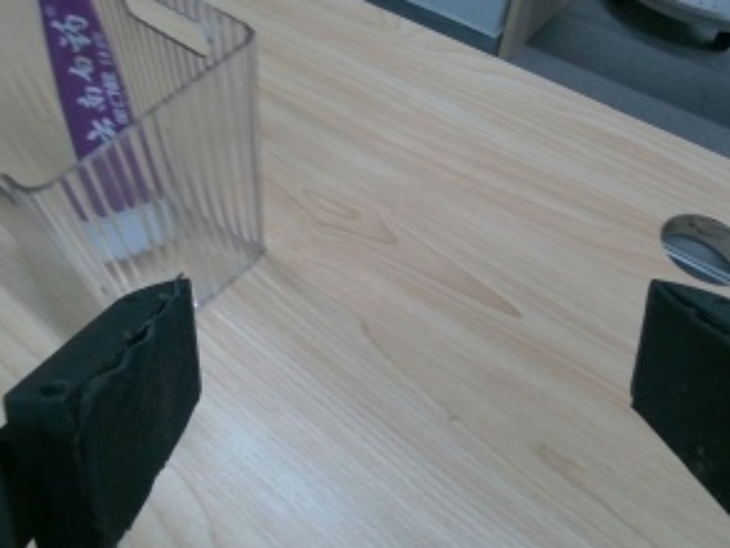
Does the box wall @ column 205, row 183 lie beyond 8.3 centimetres of the camera? True or false? -> True.
Looking at this photo, what's the depth of the tube @ column 95, row 110? Roughly is fine. Say it as you would aloud. -> Twenty-two centimetres.
Where along the depth axis is the surface at column 145, row 222, counting from the camera? Roughly is fine. Say it as you would aloud. -> Nineteen centimetres.
What depth does the camera see the surface at column 357, row 496 at? Roughly is fine. Say it as you would aloud. -> Twenty-one centimetres.
What's the camera depth reading for the surface at column 227, row 320? Roughly is fine. Say it as you would aloud. -> Twenty-five centimetres.
